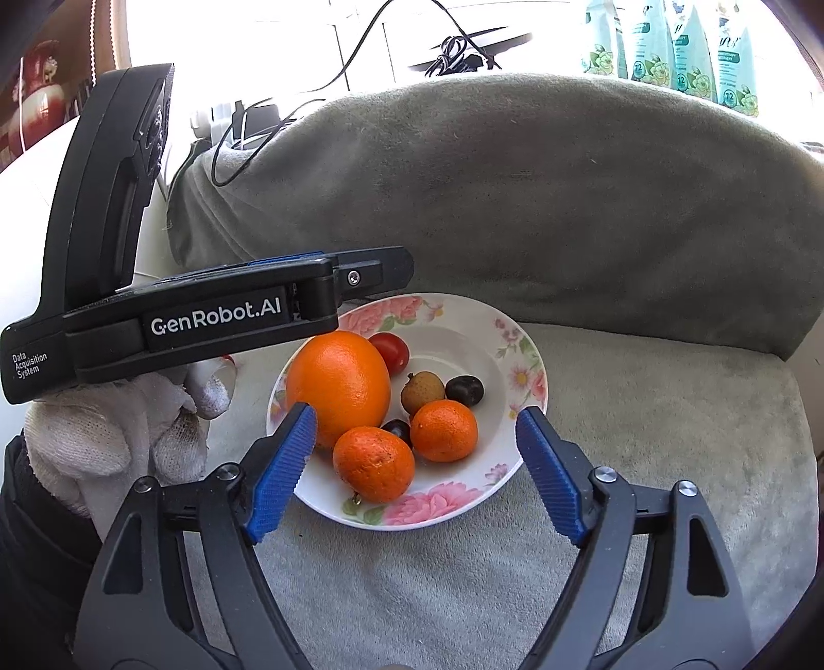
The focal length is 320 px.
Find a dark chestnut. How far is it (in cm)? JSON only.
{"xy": [465, 389], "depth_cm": 19.1}
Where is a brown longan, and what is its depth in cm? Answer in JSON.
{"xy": [423, 392], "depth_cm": 18.7}
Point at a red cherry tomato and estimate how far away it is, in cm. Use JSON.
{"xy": [392, 351], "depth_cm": 21.9}
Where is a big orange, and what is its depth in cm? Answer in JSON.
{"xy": [338, 387], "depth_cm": 16.1}
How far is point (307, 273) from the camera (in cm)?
7.5
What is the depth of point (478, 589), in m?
0.113
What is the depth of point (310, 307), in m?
0.077
